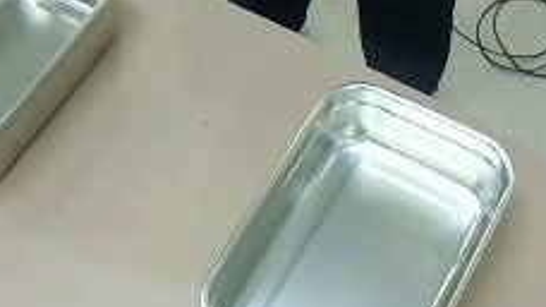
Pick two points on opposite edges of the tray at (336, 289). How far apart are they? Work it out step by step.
Physical size ≈ 13.2 cm
Edges: (262, 193), (458, 298)
Apparent size = sqrt((458 - 262)^2 + (298 - 193)^2) = 222 px
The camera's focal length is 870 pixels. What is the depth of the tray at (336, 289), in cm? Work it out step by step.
Distance = focal length * physical size / apparent size = 870 * 13.2 / 222 = 51.7 cm
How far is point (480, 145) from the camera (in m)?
0.494
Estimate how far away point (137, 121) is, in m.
0.592
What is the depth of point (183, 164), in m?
0.572
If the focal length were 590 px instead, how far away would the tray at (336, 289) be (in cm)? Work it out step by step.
Distance = focal length * physical size / apparent size = 590 * 13.2 / 222 = 35.1 cm
